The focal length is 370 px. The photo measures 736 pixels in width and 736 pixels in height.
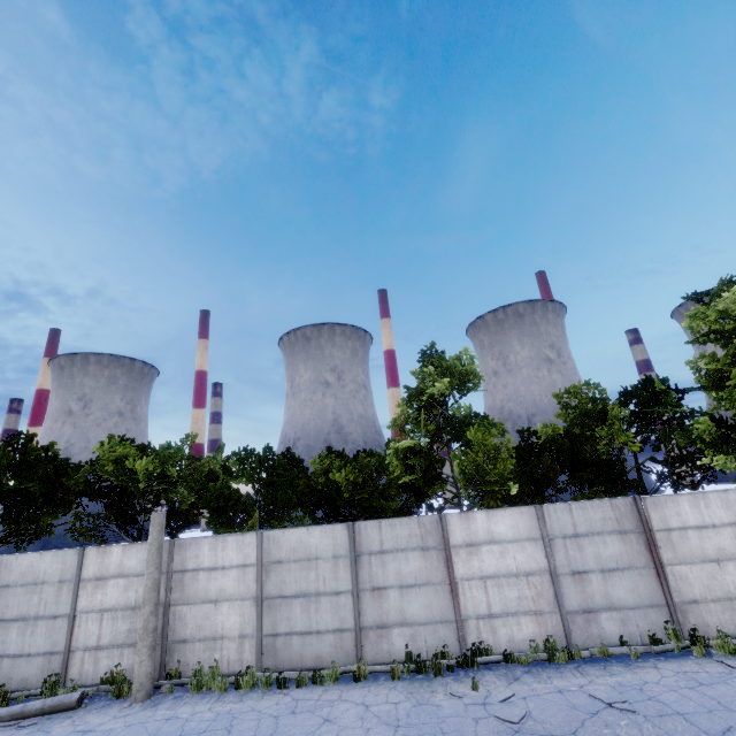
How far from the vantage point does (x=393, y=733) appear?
24.0ft

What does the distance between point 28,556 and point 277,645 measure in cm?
881

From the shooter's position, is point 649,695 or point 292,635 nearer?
point 649,695

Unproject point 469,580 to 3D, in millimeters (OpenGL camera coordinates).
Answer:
(2990, -6234, -10812)

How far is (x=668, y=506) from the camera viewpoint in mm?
10758

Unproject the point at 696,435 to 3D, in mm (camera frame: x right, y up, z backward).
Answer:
(13794, -2826, -15461)

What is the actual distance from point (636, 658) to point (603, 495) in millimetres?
7244

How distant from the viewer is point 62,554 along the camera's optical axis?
11.9 meters

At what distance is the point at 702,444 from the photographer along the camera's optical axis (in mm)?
15359

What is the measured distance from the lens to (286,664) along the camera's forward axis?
34.3ft

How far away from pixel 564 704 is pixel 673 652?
409 centimetres

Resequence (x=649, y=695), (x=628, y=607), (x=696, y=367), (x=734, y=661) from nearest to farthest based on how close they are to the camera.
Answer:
1. (x=649, y=695)
2. (x=734, y=661)
3. (x=628, y=607)
4. (x=696, y=367)

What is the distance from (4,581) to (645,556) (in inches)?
779

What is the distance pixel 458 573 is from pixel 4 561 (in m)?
14.6

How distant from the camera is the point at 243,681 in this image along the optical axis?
385 inches

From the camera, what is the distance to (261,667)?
413 inches

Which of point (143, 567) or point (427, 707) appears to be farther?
point (143, 567)

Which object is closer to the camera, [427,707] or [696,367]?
[427,707]

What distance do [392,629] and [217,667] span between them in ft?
16.2

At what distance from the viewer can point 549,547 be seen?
429 inches

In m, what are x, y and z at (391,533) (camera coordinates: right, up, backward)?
(0.74, -5.15, -11.48)

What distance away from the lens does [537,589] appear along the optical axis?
10.6 m

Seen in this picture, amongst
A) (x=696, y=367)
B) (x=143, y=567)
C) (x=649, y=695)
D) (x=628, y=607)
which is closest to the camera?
(x=649, y=695)
